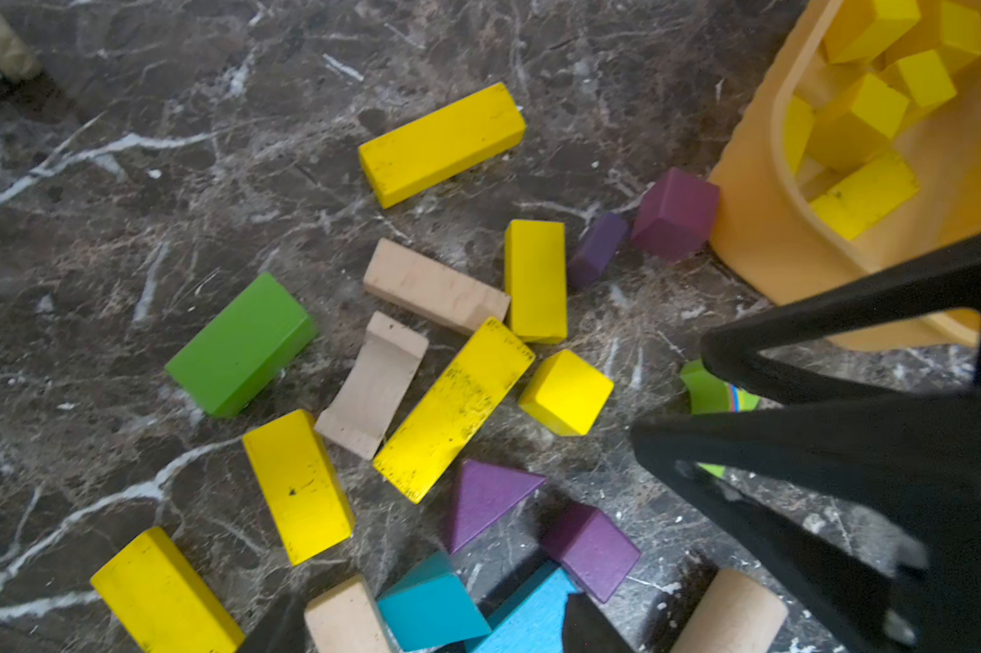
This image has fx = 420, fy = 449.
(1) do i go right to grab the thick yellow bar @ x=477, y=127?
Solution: Yes.
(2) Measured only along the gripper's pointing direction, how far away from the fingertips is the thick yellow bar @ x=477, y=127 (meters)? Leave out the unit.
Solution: 0.204
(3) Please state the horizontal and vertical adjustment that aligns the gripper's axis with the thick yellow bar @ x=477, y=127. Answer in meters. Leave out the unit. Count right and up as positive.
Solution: 0.025, 0.097
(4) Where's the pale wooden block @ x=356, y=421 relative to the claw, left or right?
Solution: left
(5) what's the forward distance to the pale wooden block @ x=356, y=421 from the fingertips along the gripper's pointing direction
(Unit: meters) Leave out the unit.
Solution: 0.106
